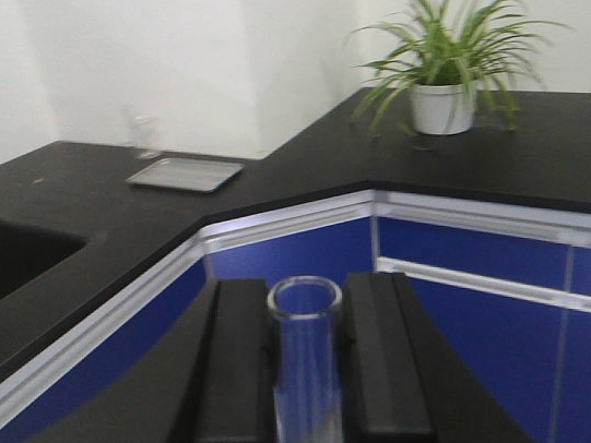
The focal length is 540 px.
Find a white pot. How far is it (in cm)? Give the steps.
Position in the image: (442, 111)
Endpoints: (413, 110), (473, 110)
Span in the image = 473 - 413 = 60 px
Real span ≈ 14.0 cm
Distance = focal length × real span / span in the image = 540 × 14.0 / 60 = 126.0 cm
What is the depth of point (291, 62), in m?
1.358
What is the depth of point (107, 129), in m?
1.472
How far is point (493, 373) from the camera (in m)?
1.197
